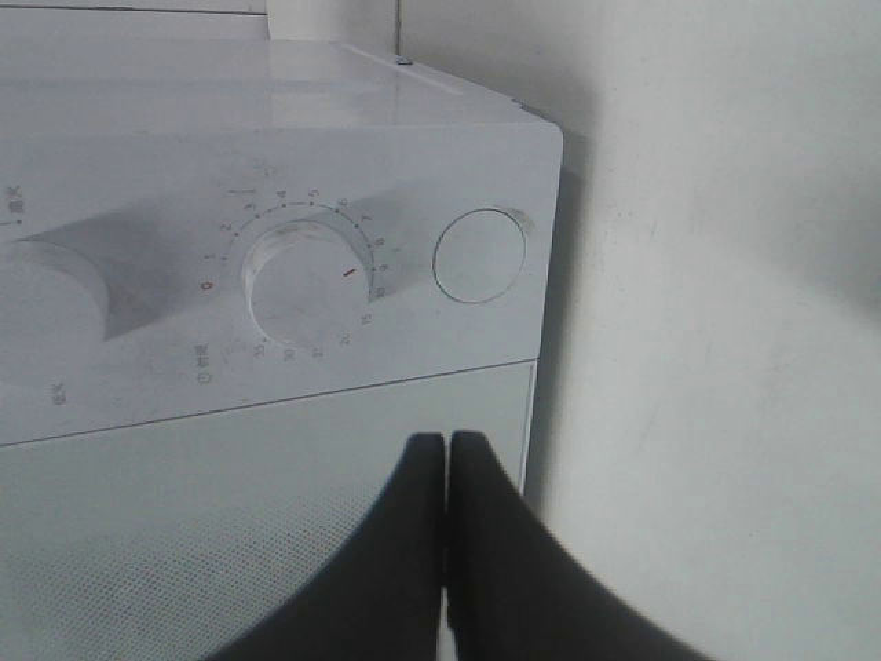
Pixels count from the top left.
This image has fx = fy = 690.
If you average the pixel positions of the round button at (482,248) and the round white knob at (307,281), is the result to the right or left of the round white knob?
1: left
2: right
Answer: 2
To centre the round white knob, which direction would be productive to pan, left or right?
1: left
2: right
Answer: 1
